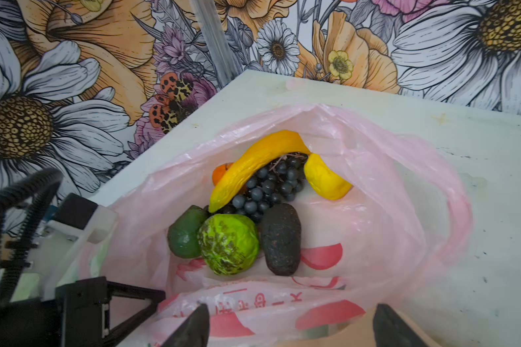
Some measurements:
Would a gripper moving from the lime-green ball to the yellow lemon need to go rightward in the frame?
Yes
If the image were flipped so that up becomes down, which side of the dark avocado would the green fruit at 184,232 be on, left or right?
Left
If this photo were flipped upside down, would the dark avocado appear below the yellow banana?
No
Which direction word would guide someone correctly about where the lime-green ball is relative to the yellow lemon, left or right?
Left
Sliding the green fruit at 184,232 away from the dark avocado? Push it left or right, as the camera sees it?
Left
